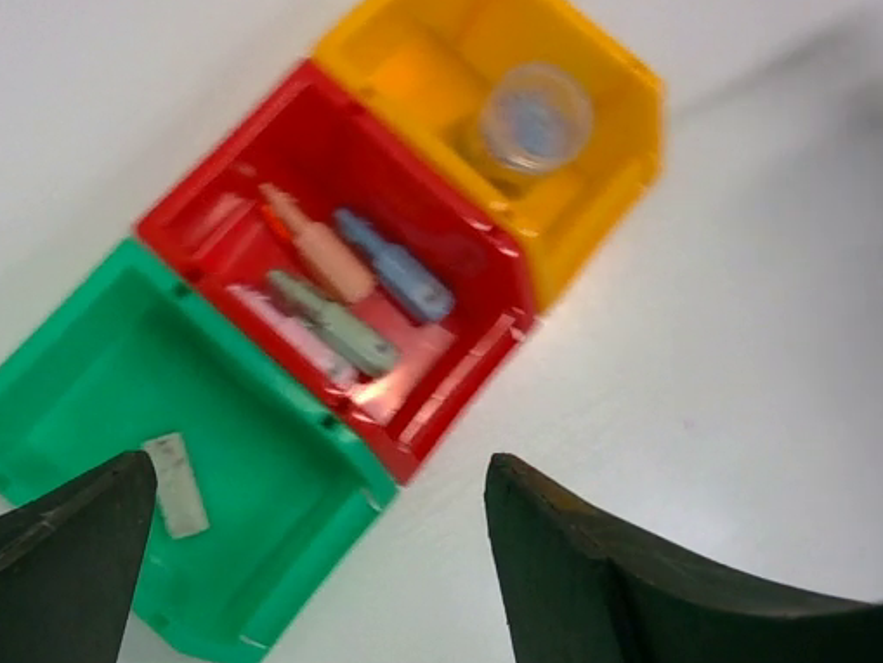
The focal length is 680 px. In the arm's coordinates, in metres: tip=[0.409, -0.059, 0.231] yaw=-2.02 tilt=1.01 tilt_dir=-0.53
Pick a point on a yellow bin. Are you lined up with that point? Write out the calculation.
Yellow bin: pixel (420, 52)
Spot straight below the gripper: (279, 473)
Offset right in the picture ~ 0.083 m
Offset up in the picture ~ 0.250 m
Picture right, in the arm's axes = (cos(yaw), sin(yaw)) = (cos(-2.02), sin(-2.02)) = (-0.434, -0.901)
Picture up, in the arm's axes = (-sin(yaw), cos(yaw)) = (0.901, -0.434)
Move = offset right * picture right + offset up * picture up = 0.083 * (-0.434, -0.901) + 0.250 * (0.901, -0.434) = (0.189, -0.183) m
Goal = tip + move = (0.409, -0.059) + (0.189, -0.183) = (0.598, -0.242) m
Length of the move = sqrt(0.189**2 + (-0.183)**2) = 0.263 m
Lined up (within 0.02 m)? 0.263 >= 0.02, so no
